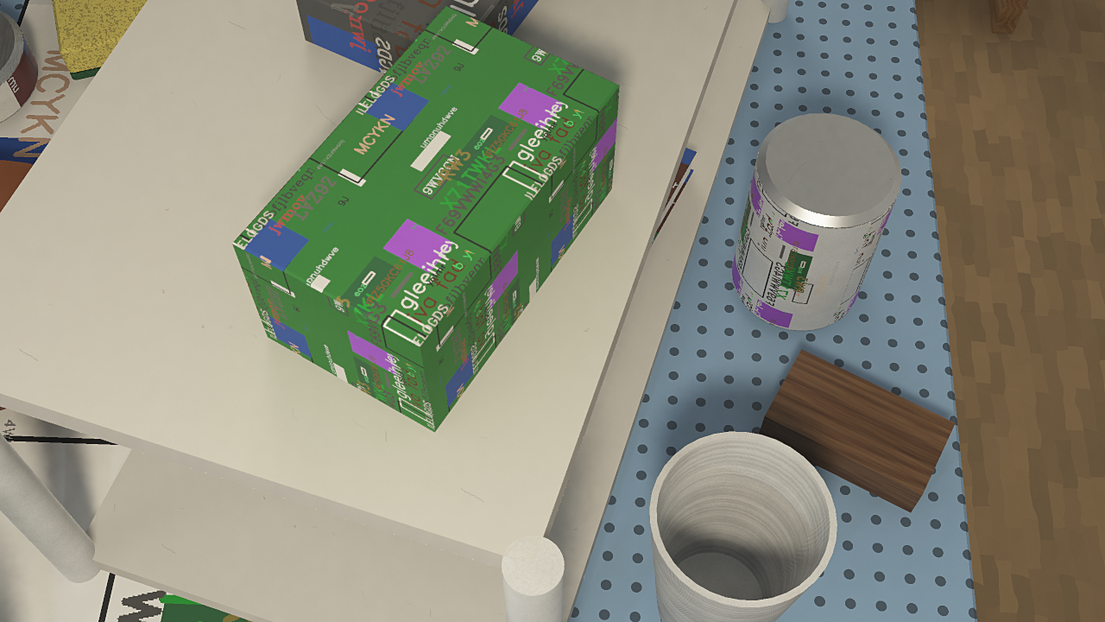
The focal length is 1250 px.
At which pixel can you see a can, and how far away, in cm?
(813, 219), 62.3 cm

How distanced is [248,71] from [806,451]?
1.132 feet

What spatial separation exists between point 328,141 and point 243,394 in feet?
0.318

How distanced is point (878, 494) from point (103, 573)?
403 mm

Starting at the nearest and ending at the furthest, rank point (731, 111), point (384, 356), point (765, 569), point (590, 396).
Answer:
point (384, 356) < point (590, 396) < point (765, 569) < point (731, 111)

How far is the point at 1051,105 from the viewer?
188.5cm

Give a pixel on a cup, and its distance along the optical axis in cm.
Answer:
(738, 529), 61.7 cm

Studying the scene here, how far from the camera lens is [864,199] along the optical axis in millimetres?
627

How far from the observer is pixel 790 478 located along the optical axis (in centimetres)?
56.0

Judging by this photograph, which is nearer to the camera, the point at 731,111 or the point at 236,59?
the point at 236,59

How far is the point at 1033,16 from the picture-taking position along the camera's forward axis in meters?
1.980

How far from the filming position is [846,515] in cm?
65.7

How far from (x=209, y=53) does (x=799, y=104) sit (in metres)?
0.406

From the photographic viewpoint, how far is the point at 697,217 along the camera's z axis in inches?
29.03

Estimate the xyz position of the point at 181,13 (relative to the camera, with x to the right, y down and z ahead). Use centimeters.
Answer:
(-16.3, -13.0, 54.8)

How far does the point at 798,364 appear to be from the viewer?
2.218ft

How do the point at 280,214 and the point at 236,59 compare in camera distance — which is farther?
the point at 236,59

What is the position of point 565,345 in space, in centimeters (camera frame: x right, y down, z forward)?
(0.5, 1.3, 46.2)

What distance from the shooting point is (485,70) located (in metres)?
0.449
